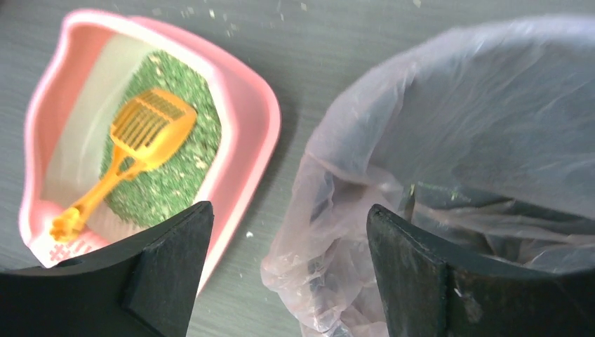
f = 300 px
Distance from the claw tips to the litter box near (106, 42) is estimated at 37.3 centimeters.
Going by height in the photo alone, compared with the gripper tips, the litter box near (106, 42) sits higher.
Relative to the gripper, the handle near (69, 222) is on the left.
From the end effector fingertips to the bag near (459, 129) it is 17.2 centimeters.
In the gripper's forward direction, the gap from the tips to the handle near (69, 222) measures 11.7 centimeters.
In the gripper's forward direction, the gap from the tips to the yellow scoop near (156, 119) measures 23.1 centimeters.
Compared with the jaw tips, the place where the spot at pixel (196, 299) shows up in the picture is lower.
